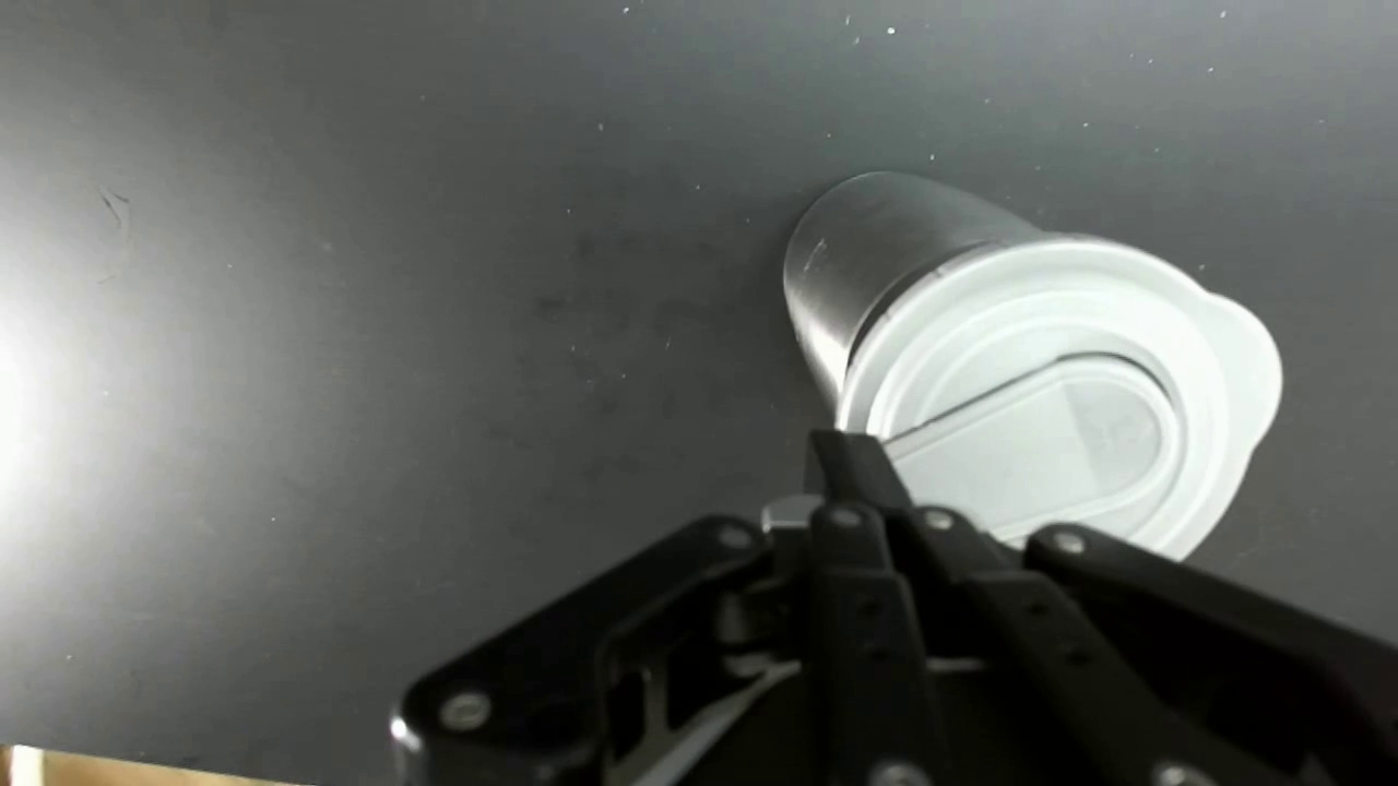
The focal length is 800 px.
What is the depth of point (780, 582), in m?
0.122
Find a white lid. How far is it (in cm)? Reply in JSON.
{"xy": [1065, 380], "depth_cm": 16.8}
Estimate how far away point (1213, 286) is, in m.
0.402
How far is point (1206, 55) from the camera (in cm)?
37.0
